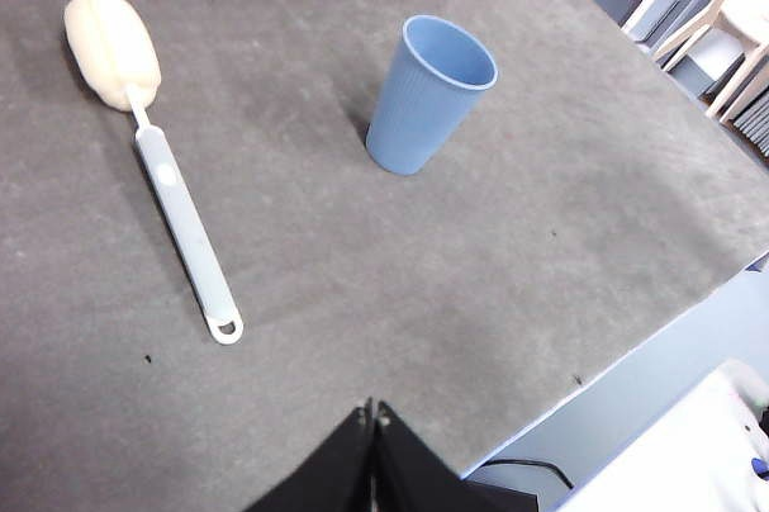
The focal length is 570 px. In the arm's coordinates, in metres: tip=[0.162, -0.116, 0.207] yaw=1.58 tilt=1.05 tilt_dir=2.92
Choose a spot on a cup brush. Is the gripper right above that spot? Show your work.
Cup brush: at (175, 204)
Where the gripper would land: below the picture
Error right in the picture: about -0.067 m
Error up in the picture: about 0.225 m
Picture right, in the arm's axes = (cos(yaw), sin(yaw)) = (cos(1.58), sin(1.58)) = (-0.009, 1.000)
Picture up, in the arm's axes = (-sin(yaw), cos(yaw)) = (-1.000, -0.009)
Move = error right * picture right + error up * picture up = -0.067 * (-0.009, 1.000) + 0.225 * (-1.000, -0.009) = (-0.224, -0.069) m
Target = tip + move = (0.162, -0.116) + (-0.224, -0.069) = (-0.062, -0.185) m
Distance to move = sqrt((-0.224)^2 + (-0.069)^2) = 0.234 m
Lined up (within 0.02 m)? 0.234 >= 0.02, so no
